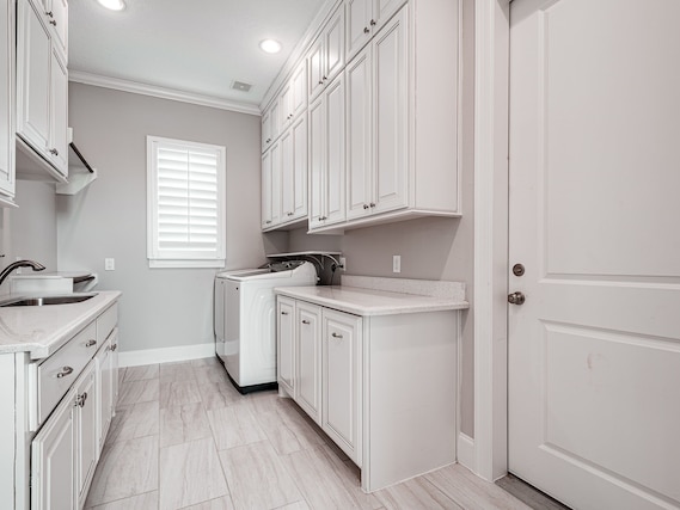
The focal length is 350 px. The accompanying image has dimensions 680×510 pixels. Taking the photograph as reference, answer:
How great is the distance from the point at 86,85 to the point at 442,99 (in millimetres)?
3456

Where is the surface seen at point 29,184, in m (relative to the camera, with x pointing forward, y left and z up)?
(2.64, 2.34, 0.53)

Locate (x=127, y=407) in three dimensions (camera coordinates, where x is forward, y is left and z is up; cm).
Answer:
(251, 152, -109)

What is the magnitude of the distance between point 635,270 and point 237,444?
2.07 meters

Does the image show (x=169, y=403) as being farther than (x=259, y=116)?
No

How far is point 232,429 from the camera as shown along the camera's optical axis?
7.22 ft

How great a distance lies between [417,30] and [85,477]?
242 centimetres

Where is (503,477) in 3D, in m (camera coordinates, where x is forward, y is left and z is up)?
(1.71, -0.78, -1.06)

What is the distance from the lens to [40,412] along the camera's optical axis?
93 centimetres

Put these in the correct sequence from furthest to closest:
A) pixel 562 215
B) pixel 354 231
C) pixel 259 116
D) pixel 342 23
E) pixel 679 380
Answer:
pixel 259 116
pixel 354 231
pixel 342 23
pixel 562 215
pixel 679 380

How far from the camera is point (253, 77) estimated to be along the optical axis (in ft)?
11.4

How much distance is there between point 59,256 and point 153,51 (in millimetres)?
2040

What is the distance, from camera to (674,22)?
1.20m

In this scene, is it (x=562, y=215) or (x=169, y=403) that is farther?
(x=169, y=403)

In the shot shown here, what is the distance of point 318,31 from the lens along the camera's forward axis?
267cm

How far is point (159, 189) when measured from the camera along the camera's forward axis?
367 centimetres

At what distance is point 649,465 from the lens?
1.26 m

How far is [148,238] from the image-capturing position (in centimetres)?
360

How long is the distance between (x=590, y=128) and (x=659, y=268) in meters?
0.59

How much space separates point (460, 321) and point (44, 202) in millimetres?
3367

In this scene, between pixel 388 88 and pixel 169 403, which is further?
pixel 169 403

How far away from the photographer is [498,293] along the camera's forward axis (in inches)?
67.1

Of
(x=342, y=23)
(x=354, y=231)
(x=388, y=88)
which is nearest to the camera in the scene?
(x=388, y=88)
